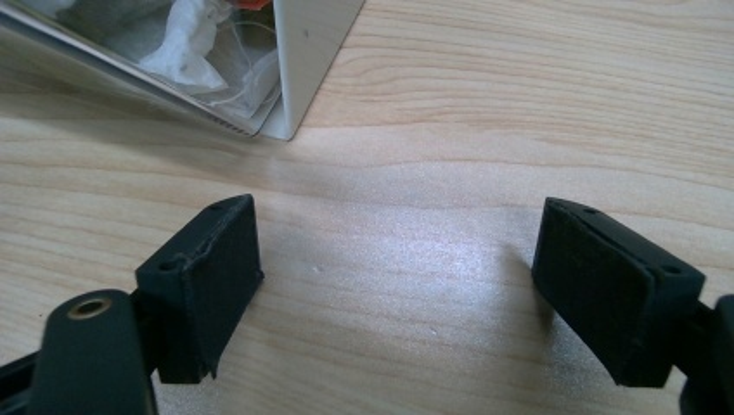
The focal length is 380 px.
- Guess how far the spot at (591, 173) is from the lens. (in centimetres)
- 11.8 centimetres
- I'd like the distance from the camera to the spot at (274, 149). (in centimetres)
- 12.1 centimetres
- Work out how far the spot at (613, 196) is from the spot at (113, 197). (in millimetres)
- 153 millimetres
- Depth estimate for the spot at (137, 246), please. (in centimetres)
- 10.6 centimetres
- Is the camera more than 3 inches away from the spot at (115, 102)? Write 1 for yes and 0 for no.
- 1
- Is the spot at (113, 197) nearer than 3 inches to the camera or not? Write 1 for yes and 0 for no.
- 0
